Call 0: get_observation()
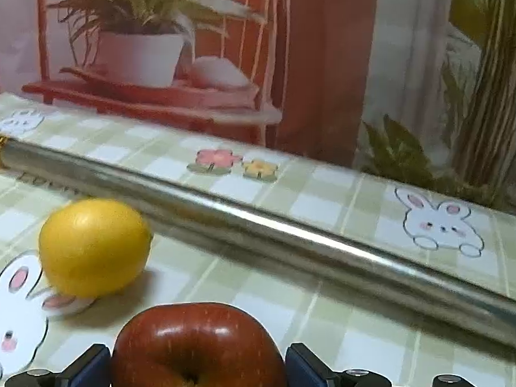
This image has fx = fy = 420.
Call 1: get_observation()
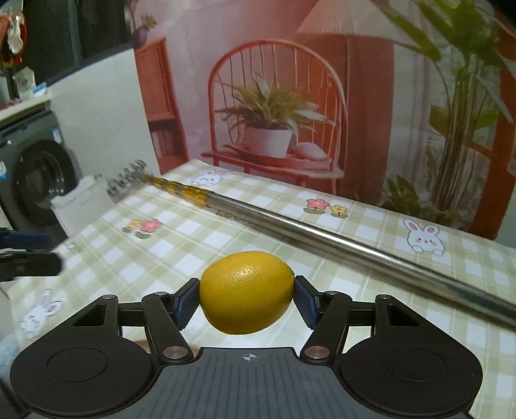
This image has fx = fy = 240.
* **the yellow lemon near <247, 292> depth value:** 121 millimeters.
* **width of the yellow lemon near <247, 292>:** 53 millimeters.
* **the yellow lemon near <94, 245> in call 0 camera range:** 211 millimeters.
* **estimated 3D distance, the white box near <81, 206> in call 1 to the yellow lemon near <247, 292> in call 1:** 1215 millimeters.
